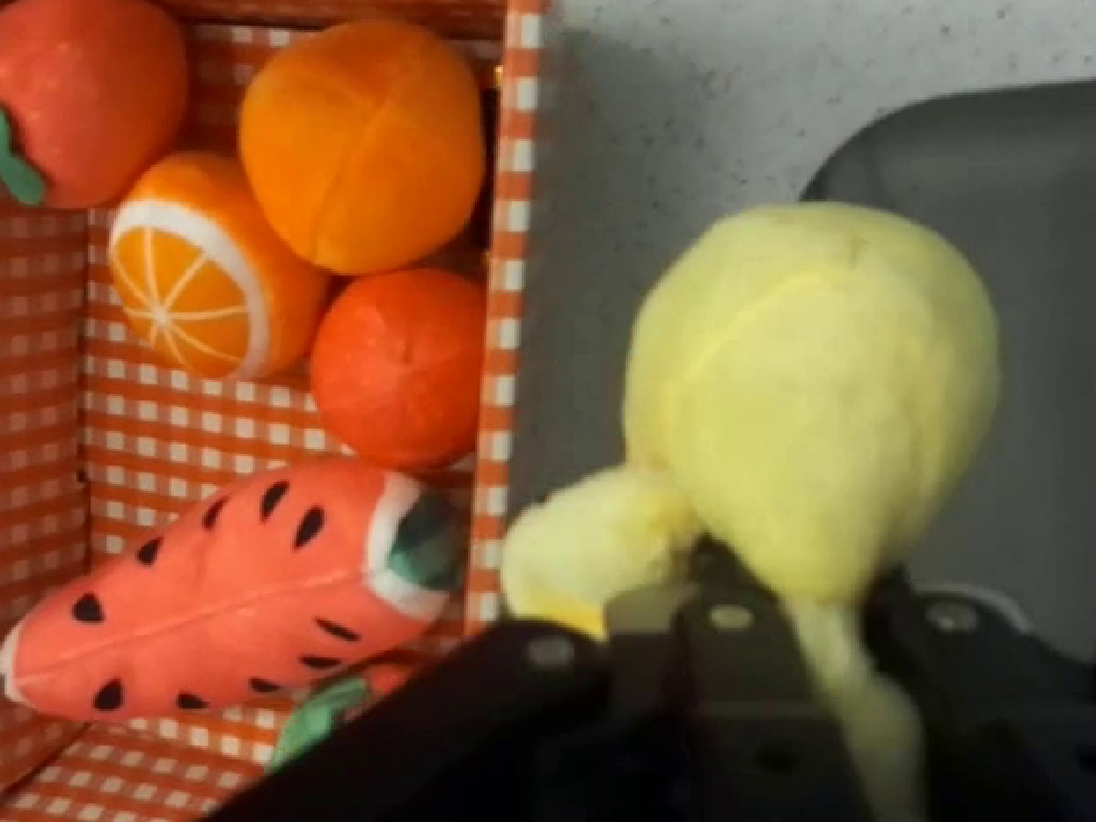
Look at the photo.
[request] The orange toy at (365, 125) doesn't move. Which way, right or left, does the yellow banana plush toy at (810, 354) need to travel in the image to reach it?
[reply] left
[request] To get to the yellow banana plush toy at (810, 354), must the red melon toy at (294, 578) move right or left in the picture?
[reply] right
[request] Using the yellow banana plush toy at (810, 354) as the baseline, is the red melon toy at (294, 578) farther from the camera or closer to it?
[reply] farther
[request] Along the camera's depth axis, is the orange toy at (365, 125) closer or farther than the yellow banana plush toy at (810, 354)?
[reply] farther
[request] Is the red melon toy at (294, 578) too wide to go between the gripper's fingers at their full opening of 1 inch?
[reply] Yes
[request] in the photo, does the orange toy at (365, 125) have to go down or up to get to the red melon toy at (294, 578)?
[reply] down
